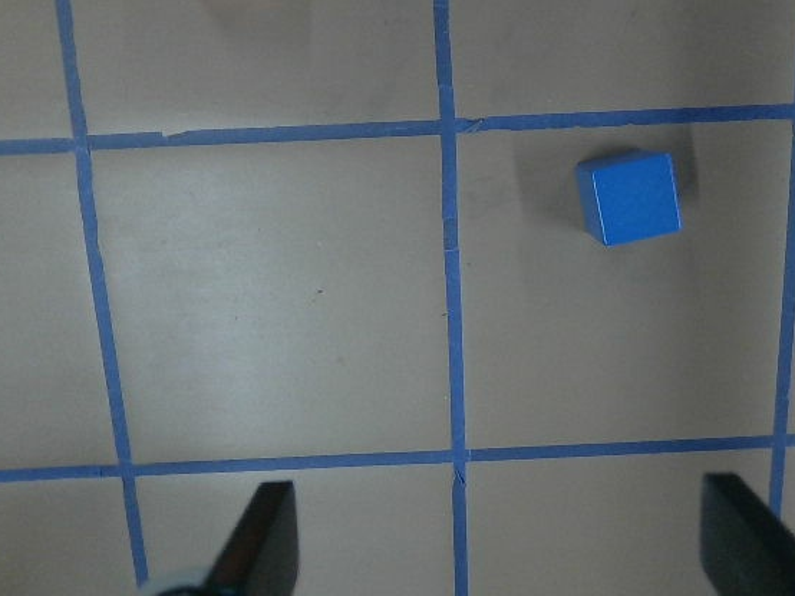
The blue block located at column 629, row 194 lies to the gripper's right.
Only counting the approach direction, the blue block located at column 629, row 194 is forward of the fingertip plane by 256 mm.
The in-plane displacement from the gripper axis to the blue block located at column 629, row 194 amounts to 100 mm to the right and 65 mm up.
